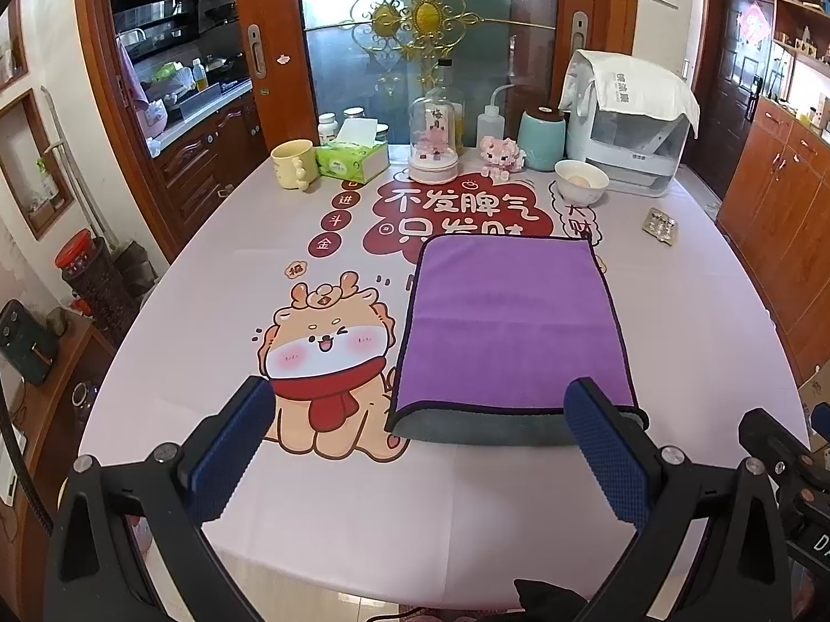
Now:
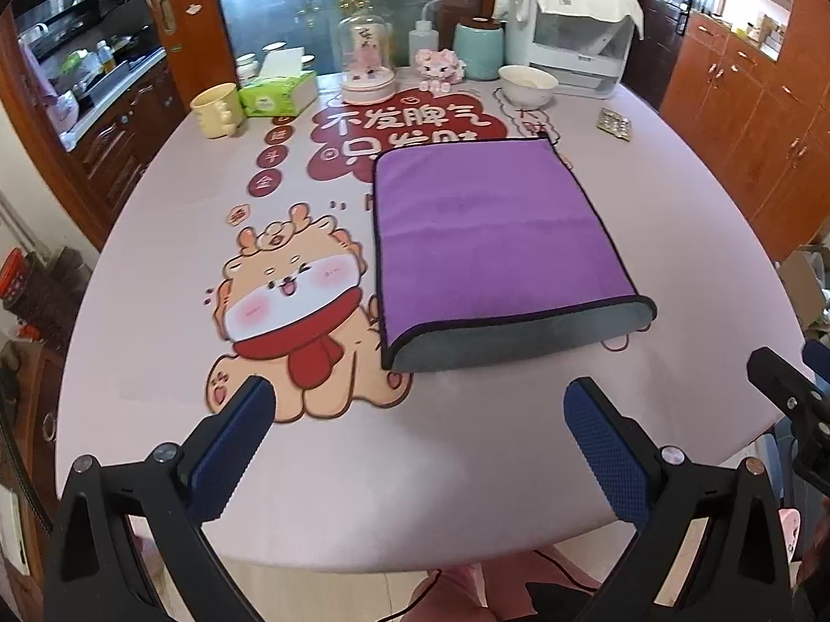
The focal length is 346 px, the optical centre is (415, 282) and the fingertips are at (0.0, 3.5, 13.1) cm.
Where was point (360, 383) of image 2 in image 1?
[364, 436]
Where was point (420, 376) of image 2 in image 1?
[415, 443]
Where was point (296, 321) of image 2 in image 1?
[325, 374]
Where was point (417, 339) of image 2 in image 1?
[418, 412]
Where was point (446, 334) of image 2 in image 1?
[445, 413]
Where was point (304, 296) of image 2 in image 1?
[336, 355]
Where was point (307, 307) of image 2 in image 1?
[336, 365]
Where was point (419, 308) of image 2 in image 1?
[428, 387]
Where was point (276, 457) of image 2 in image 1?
[279, 479]
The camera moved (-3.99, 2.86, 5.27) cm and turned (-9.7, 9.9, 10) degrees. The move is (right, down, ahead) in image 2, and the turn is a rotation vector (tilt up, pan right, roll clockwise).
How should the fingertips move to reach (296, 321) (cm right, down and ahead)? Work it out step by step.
In image 1: (325, 374)
Lens distortion: too large to triangulate
Depth by eye ≈ 33.6 cm
Right of the camera ≈ -12.1 cm
Down from the camera ≈ 4.0 cm
Offset = (right, down, depth) − fingertips = (-12.1, 4.0, 33.6) − (0.0, 3.5, 13.1) = (-12.1, 0.5, 20.5) cm
Is that point where the fingertips would close? no
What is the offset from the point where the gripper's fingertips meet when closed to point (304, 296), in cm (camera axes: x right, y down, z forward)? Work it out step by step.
In image 1: (336, 355)
Lens distortion: too large to triangulate
Depth by eye ≈ 35.2 cm
Right of the camera ≈ -11.8 cm
Down from the camera ≈ 1.5 cm
Offset = (right, down, depth) − fingertips = (-11.8, 1.5, 35.2) − (0.0, 3.5, 13.1) = (-11.8, -2.0, 22.1) cm
Is that point where the fingertips would close? no
